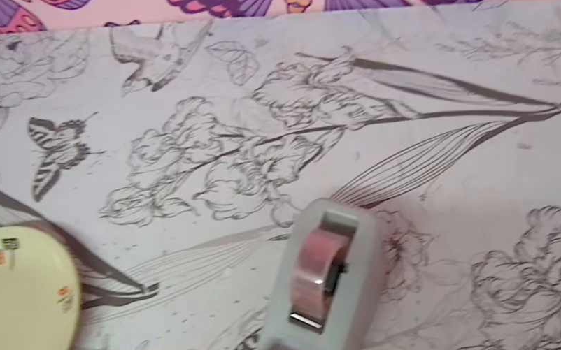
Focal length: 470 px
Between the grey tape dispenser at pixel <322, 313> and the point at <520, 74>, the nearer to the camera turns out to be the grey tape dispenser at pixel <322, 313>.
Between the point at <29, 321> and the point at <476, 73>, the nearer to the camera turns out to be the point at <29, 321>.
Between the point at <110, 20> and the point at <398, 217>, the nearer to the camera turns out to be the point at <398, 217>.
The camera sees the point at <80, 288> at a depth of 0.348 metres.
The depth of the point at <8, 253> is 0.373 metres.
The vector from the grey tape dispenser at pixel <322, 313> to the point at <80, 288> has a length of 0.193 metres.
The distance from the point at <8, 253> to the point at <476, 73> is 0.401 metres.
